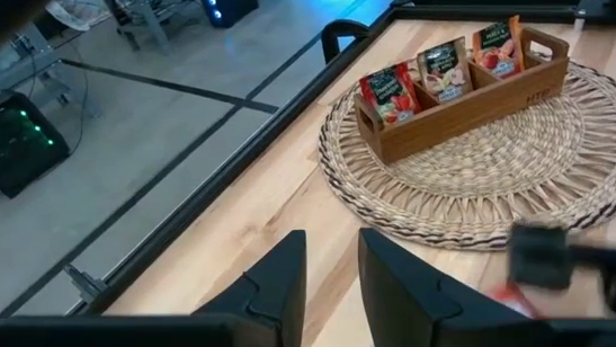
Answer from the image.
**Question:** what is distance of the point at (x=202, y=60) to the camera
A: 32 ft B: 22 ft C: 15 ft D: 10 ft
**Answer:** D

**Question:** Q: distance between the point at (x=62, y=247) and the point at (x=402, y=340)?
A: 7 ft B: 3 ft C: 4 ft
**Answer:** A

**Question:** Does the camera see the wooden three-compartment tray at (x=467, y=109) from a shorter distance than the point at (x=151, y=149)?
A: No B: Yes
**Answer:** B

**Question:** Distance of the wooden three-compartment tray at (x=467, y=109) relative to the point at (x=151, y=149)?
A: 7 ft B: 4 ft
**Answer:** A

**Question:** Which of these is closer to the viewer: the point at (x=402, y=340) or the point at (x=71, y=136)?
A: the point at (x=402, y=340) B: the point at (x=71, y=136)
**Answer:** A

